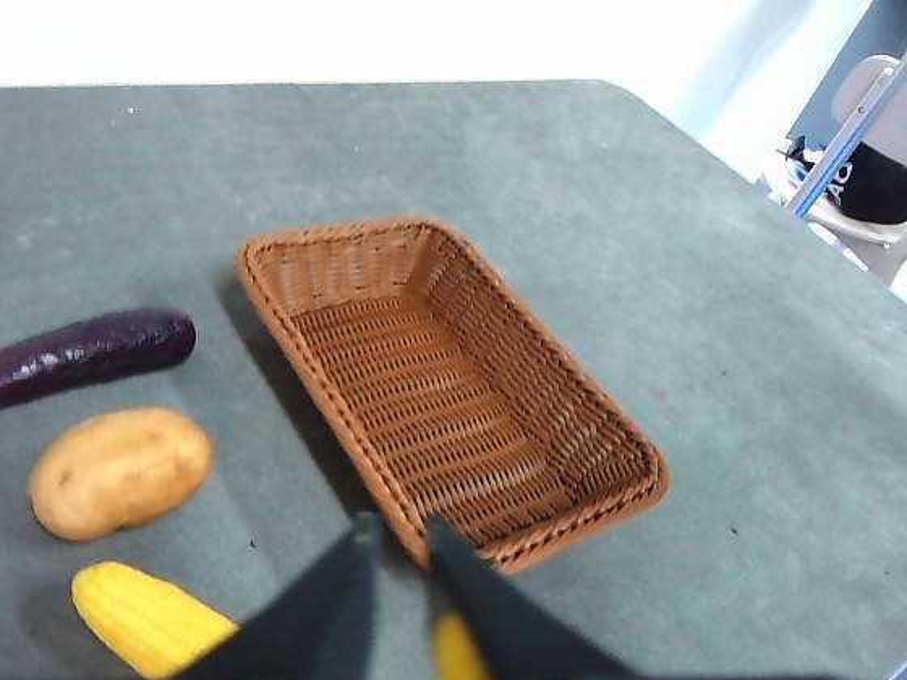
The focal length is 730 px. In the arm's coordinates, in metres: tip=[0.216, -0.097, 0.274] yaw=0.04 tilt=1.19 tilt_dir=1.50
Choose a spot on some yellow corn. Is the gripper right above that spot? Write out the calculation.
Yellow corn: at (146, 619)
Spot straight below the gripper: below the picture
Offset right in the picture ~ -0.065 m
Offset up in the picture ~ 0.098 m
Picture right, in the arm's axes = (cos(yaw), sin(yaw)) = (cos(0.04), sin(0.04)) = (0.999, 0.040)
Picture up, in the arm's axes = (-sin(yaw), cos(yaw)) = (-0.040, 0.999)
Move = offset right * picture right + offset up * picture up = -0.065 * (0.999, 0.040) + 0.098 * (-0.040, 0.999) = (-0.069, 0.095) m
New position = tip + move = (0.216, -0.097) + (-0.069, 0.095) = (0.147, -0.002) m
Length of the move = sqrt((-0.069)**2 + 0.095**2) = 0.117 m
Lined up (within 0.02 m)? 0.117 >= 0.02, so no
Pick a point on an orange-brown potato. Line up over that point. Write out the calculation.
Orange-brown potato: at (122, 473)
Spot straight below the gripper: below the picture
Offset right in the picture ~ -0.094 m
Offset up in the picture ~ 0.167 m
Picture right, in the arm's axes = (cos(yaw), sin(yaw)) = (cos(0.04), sin(0.04)) = (0.999, 0.040)
Picture up, in the arm's axes = (-sin(yaw), cos(yaw)) = (-0.040, 0.999)
Move = offset right * picture right + offset up * picture up = -0.094 * (0.999, 0.040) + 0.167 * (-0.040, 0.999) = (-0.101, 0.163) m
New position = tip + move = (0.216, -0.097) + (-0.101, 0.163) = (0.115, 0.066) m
Length of the move = sqrt((-0.101)**2 + 0.163**2) = 0.192 m
Lined up to begin with (within 0.02 m)? 0.192 >= 0.02, so no
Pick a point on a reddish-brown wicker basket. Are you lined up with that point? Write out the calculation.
Reddish-brown wicker basket: at (447, 379)
Spot straight below the gripper: below the picture
Offset right in the picture ~ 0.099 m
Offset up in the picture ~ 0.331 m
Picture right, in the arm's axes = (cos(yaw), sin(yaw)) = (cos(0.04), sin(0.04)) = (0.999, 0.040)
Picture up, in the arm's axes = (-sin(yaw), cos(yaw)) = (-0.040, 0.999)
Move = offset right * picture right + offset up * picture up = 0.099 * (0.999, 0.040) + 0.331 * (-0.040, 0.999) = (0.086, 0.335) m
New position = tip + move = (0.216, -0.097) + (0.086, 0.335) = (0.302, 0.238) m
Length of the move = sqrt(0.086**2 + 0.335**2) = 0.346 m
Lined up (within 0.02 m)? 0.346 >= 0.02, so no
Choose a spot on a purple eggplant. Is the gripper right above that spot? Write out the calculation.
Purple eggplant: at (65, 358)
Spot straight below the gripper: below the picture
Offset right in the picture ~ -0.151 m
Offset up in the picture ~ 0.258 m
Picture right, in the arm's axes = (cos(yaw), sin(yaw)) = (cos(0.04), sin(0.04)) = (0.999, 0.040)
Picture up, in the arm's axes = (-sin(yaw), cos(yaw)) = (-0.040, 0.999)
Move = offset right * picture right + offset up * picture up = -0.151 * (0.999, 0.040) + 0.258 * (-0.040, 0.999) = (-0.161, 0.252) m
New position = tip + move = (0.216, -0.097) + (-0.161, 0.252) = (0.055, 0.155) m
Length of the move = sqrt((-0.161)**2 + 0.252**2) = 0.299 m
Lined up (within 0.02 m)? 0.299 >= 0.02, so no
